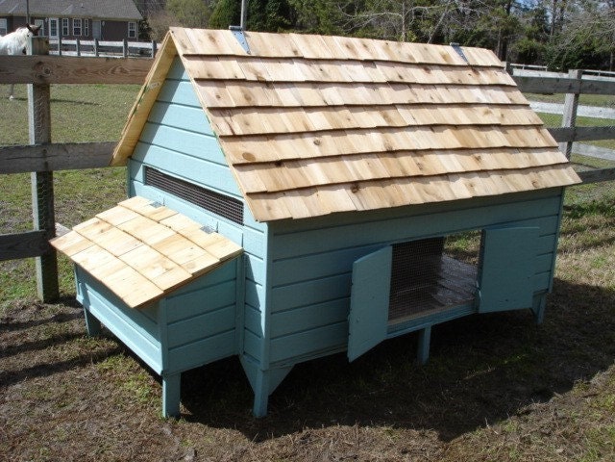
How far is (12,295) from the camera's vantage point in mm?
5070

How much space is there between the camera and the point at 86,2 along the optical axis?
4922 cm

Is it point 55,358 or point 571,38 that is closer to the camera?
point 55,358

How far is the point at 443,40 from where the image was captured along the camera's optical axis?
29406 mm

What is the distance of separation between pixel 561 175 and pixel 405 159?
1455 mm

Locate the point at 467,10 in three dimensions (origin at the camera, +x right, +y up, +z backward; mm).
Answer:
(5687, 7839, -23391)

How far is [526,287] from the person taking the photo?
4.68m

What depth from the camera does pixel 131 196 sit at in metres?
4.72

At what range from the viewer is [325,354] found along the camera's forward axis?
3.88m

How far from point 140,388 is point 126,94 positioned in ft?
53.8

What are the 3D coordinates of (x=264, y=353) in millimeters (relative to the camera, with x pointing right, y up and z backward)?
(-230, -660, -3545)

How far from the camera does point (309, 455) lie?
11.0 ft

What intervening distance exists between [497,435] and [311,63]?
243 cm

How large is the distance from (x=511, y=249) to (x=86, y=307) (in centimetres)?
288

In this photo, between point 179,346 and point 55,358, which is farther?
point 55,358

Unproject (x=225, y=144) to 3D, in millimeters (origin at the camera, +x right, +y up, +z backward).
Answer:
(-420, 440, -3365)

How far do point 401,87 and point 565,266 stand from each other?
125 inches

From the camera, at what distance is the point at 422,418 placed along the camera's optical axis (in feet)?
12.3

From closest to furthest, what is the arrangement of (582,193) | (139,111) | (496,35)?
(139,111)
(582,193)
(496,35)

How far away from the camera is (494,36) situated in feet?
115

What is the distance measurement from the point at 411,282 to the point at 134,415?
2036 mm

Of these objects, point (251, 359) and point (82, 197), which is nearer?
point (251, 359)

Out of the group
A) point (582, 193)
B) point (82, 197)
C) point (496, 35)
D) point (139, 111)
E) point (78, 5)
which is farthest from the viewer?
point (78, 5)
